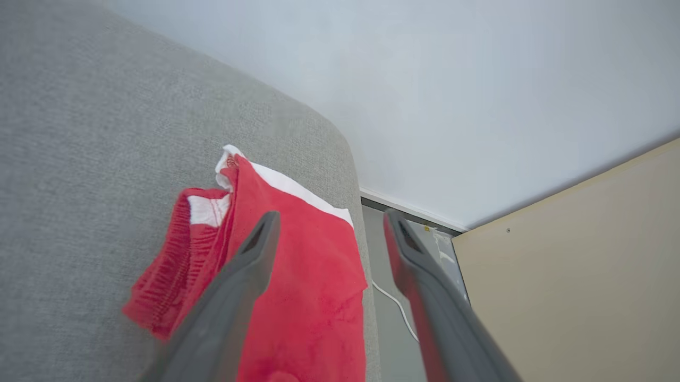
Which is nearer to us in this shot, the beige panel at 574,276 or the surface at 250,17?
the surface at 250,17

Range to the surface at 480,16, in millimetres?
406 millimetres

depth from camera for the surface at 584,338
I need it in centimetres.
56.1 centimetres

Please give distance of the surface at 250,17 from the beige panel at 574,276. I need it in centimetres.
87.6 centimetres

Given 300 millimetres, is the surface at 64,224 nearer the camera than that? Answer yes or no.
yes

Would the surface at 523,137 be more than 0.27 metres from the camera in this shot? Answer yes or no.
yes

